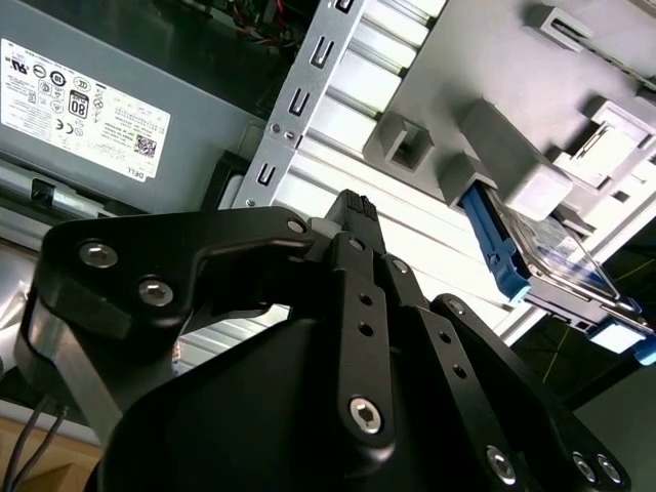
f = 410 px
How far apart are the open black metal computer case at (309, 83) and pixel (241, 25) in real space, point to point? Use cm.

16.2

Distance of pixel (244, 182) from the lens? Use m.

0.196

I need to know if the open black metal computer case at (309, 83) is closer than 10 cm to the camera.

Nope

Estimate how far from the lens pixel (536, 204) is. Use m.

0.223

